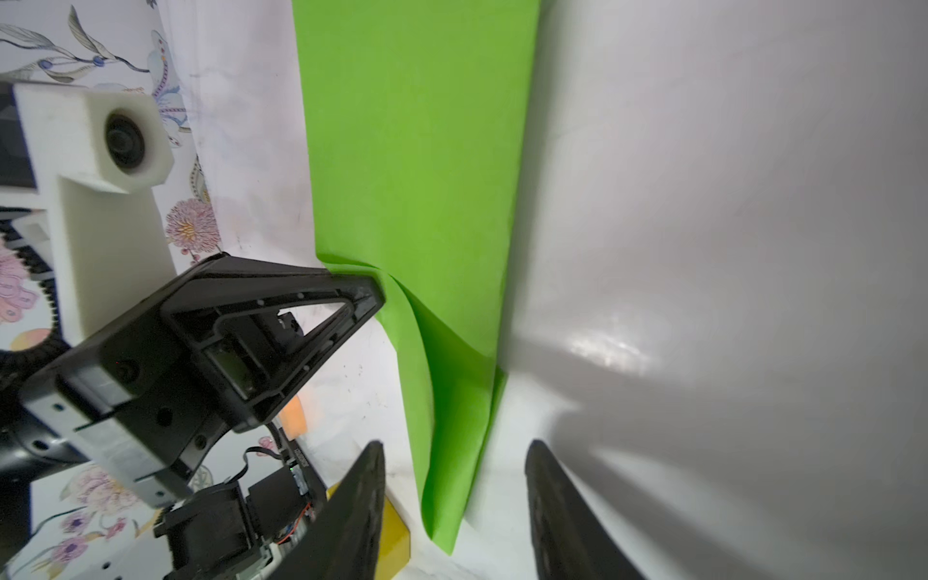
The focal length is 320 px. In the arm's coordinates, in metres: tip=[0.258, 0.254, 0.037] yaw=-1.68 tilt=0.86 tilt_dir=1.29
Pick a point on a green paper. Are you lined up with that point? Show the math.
Green paper: pixel (417, 71)
Spot straight below the gripper: (506, 415)
Error right in the picture ≈ -0.027 m
Error up in the picture ≈ 0.099 m
Picture right, in the arm's axes = (cos(yaw), sin(yaw)) = (cos(-1.68), sin(-1.68)) = (-0.109, -0.994)
Picture up, in the arm's axes = (-sin(yaw), cos(yaw)) = (0.994, -0.109)
Move = error right × picture right + error up × picture up = -0.027 × (-0.109, -0.994) + 0.099 × (0.994, -0.109) = (0.101, 0.016) m
Goal = tip + move = (0.258, 0.254) + (0.101, 0.016) = (0.359, 0.270) m
Length of the move = √(0.101² + 0.016²) = 0.102 m
Lined up (within 0.02 m)? 0.102 ≥ 0.02, so no
